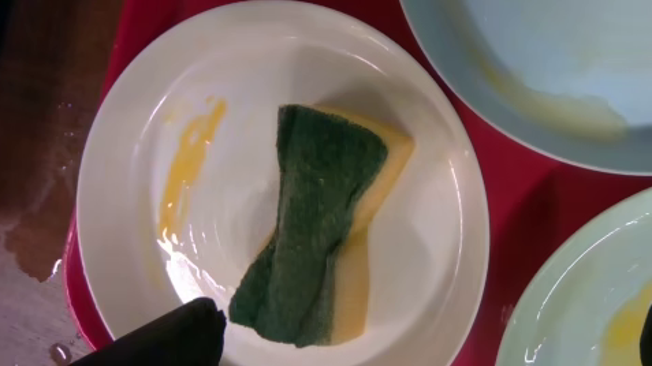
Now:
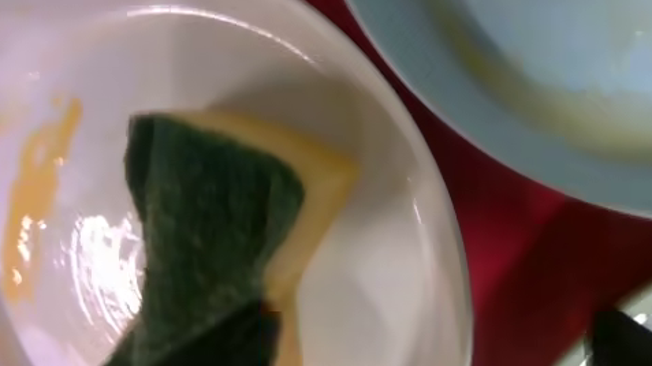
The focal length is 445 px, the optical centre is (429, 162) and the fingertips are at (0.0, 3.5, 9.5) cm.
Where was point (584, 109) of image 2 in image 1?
[562, 107]
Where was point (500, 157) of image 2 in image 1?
[509, 132]
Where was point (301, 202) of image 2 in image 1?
[385, 158]
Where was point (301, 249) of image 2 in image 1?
[377, 197]
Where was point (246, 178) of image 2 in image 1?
[353, 142]
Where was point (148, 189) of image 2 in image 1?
[290, 150]
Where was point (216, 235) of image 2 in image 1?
[331, 179]
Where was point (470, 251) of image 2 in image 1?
[489, 201]
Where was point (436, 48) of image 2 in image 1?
[469, 66]
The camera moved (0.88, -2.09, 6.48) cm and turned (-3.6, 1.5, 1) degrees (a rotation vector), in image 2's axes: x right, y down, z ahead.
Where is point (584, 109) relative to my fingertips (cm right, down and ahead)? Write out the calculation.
In image 1: (562, 107)
Lens distortion: small
Corrected for the turn = (562, 107) rotated by (3.6, -1.5, -1) degrees = (549, 77)
Parallax in x = 549 - 584 = -35 px
Pixels from centre = 549 - 429 = 120 px
Depth = (focal length * move right - pixels from centre * move ahead) / parallax = (445 * 0.88 - 120 * 6.48) / (-35) = (391.6 - 777.6) / (-35) = -386 / (-35) = 11.0 cm
Right of the camera = (x - centre x) * depth / focal length = (584 - 429) * 11.0 / 445 = 3.8 cm
Down from the camera = (y - centre y) * depth / focal length = (109 - 162) * 11.0 / 445 = -1.3 cm
Offset = (right, down, depth) - fingertips = (3.8, -1.3, 11.0) - (0.0, 3.5, 9.5) = (3.8, -4.8, 1.5) cm
Would the fingertips close on that exact spot? no
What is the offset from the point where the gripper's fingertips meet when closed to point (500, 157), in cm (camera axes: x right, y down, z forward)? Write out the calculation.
In image 1: (509, 132)
Lens distortion: small
Corrected for the turn = (509, 132) rotated by (3.6, -1.5, -1) degrees = (497, 103)
Parallax in y = 103 - 157 = -54 px
Pixels from centre = 103 - 162 = -59 px
Depth = (focal length * move down - pixels from centre * move ahead) / parallax = (445 * (-2.09) - (-59) * 6.48) / (-54) = (-930.05 - (-382.32)) / (-54) = -547.73 / (-54) = 10.1 cm
Right of the camera = (x - centre x) * depth / focal length = (500 - 429) * 10.1 / 445 = 1.6 cm
Down from the camera = (y - centre y) * depth / focal length = (157 - 162) * 10.1 / 445 = -0.1 cm
Offset = (right, down, depth) - fingertips = (1.6, -0.1, 10.1) - (0.0, 3.5, 9.5) = (1.6, -3.6, 0.6) cm
Would the fingertips close on that exact spot? no
